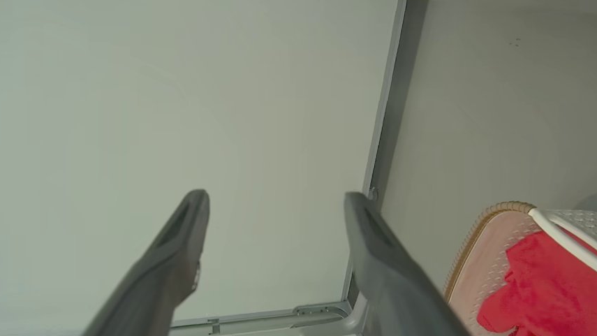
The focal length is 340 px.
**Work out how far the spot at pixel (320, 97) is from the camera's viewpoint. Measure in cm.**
77.8 centimetres

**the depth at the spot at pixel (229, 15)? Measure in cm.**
65.8 centimetres

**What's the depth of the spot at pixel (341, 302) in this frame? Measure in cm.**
109.4 centimetres

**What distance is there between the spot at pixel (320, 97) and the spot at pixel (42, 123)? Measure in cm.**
59.8 centimetres

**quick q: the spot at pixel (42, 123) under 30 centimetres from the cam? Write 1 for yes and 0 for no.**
0

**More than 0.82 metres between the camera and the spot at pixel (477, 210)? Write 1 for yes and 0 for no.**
0

